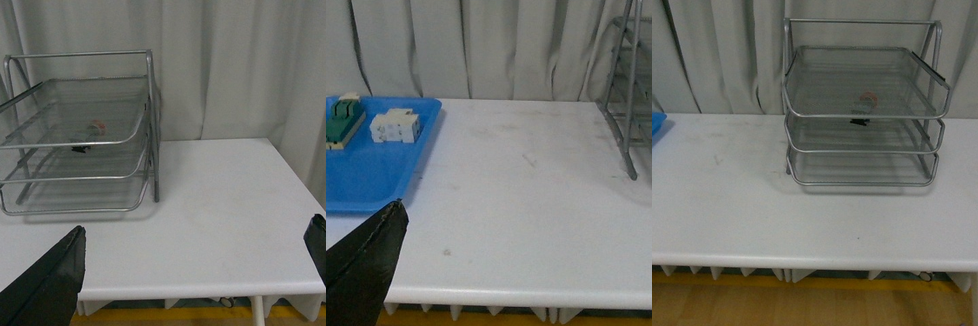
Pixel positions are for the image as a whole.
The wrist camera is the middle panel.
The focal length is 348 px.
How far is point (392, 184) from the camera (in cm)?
51.9
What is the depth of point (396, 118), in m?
0.615
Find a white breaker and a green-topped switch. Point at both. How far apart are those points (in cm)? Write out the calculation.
White breaker: pixel (395, 126), depth ≈ 60.0 cm
Green-topped switch: pixel (340, 124), depth ≈ 60.9 cm
Difference across the image ≈ 10.0 cm
Depth difference = 60.9 − 60.0 = 0.9 cm
Distance = √(difference across the image² + depth difference²) = √(10.0² + 0.9²) = 10.0 cm
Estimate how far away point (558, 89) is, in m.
0.750
